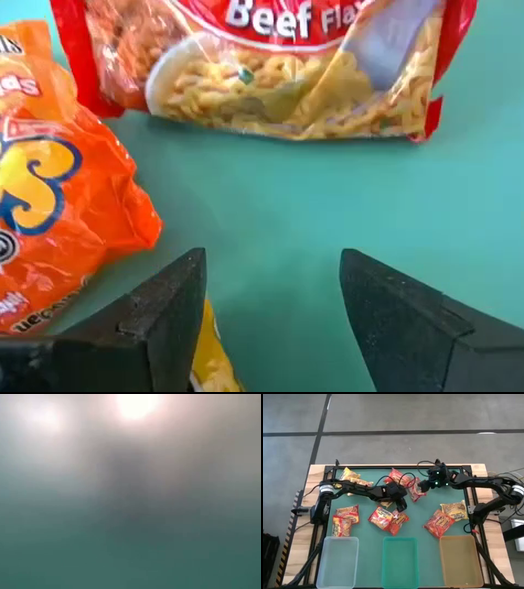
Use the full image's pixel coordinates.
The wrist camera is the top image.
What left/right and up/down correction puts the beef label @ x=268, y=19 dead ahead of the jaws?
0.2 centimeters left, 7.0 centimeters up
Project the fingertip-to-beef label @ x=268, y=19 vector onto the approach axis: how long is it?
Approximately 1.7 centimeters
